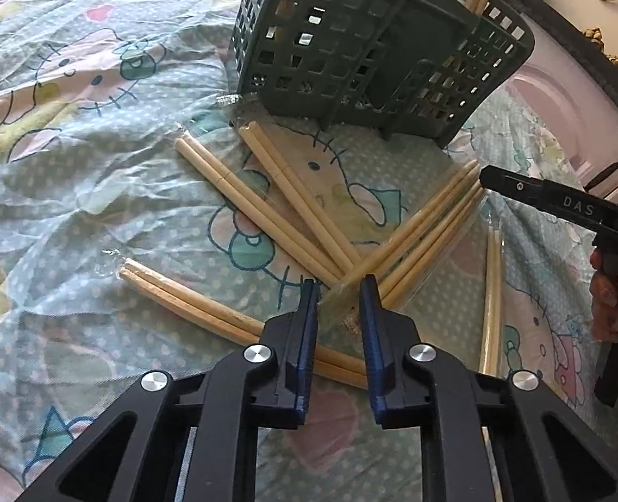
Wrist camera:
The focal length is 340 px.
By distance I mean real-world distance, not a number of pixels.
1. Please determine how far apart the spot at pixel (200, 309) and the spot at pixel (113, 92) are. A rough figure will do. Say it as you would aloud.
thirteen centimetres
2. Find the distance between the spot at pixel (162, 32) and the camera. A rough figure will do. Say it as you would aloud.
eighteen centimetres
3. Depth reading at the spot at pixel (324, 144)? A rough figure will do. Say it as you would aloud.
nineteen centimetres
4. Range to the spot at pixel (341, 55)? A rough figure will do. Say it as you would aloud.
fifteen centimetres
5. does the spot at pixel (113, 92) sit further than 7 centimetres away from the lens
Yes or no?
yes
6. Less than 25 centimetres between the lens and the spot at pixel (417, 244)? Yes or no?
yes
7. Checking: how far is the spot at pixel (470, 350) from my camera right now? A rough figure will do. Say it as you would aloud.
sixteen centimetres
